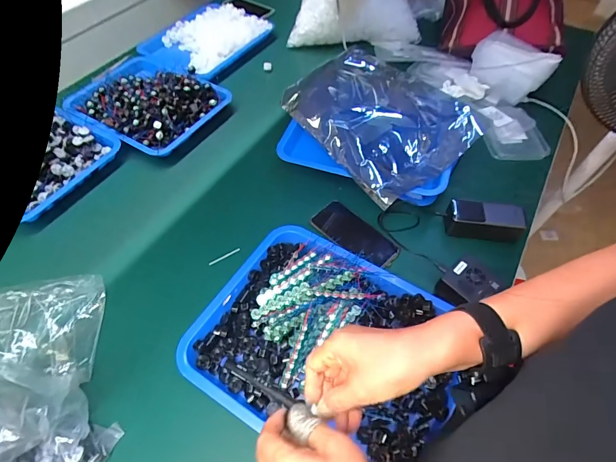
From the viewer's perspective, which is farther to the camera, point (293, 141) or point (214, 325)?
point (293, 141)

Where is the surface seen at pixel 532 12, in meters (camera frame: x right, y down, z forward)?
(0.569, -0.555, 0.915)

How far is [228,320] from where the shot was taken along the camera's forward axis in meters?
0.562

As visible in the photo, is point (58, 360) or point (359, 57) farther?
point (359, 57)

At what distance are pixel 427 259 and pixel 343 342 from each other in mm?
356

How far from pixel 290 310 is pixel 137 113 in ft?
1.839

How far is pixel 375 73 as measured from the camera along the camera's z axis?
0.736 metres

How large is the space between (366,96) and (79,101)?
25.16 inches

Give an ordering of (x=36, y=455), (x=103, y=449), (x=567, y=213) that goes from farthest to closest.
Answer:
(x=567, y=213), (x=103, y=449), (x=36, y=455)

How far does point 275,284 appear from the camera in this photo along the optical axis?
0.563m

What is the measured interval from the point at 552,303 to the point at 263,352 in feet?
1.224

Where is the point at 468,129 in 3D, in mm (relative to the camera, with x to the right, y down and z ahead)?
(297, -188, 669)

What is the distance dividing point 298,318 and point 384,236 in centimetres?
23.4

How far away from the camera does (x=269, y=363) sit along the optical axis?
1.735 ft

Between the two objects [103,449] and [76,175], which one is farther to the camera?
[76,175]

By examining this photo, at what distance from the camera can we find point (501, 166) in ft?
2.523

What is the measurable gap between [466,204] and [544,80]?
43.7cm

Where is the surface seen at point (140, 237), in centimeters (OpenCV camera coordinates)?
(-40.7, 1.7, 87.6)

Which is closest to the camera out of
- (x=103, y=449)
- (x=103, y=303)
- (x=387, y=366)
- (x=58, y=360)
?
(x=387, y=366)

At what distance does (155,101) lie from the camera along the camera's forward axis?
0.790m

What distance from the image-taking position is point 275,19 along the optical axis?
1.042 m

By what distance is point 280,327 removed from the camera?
0.530m

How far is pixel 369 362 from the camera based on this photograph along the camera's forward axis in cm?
31.1
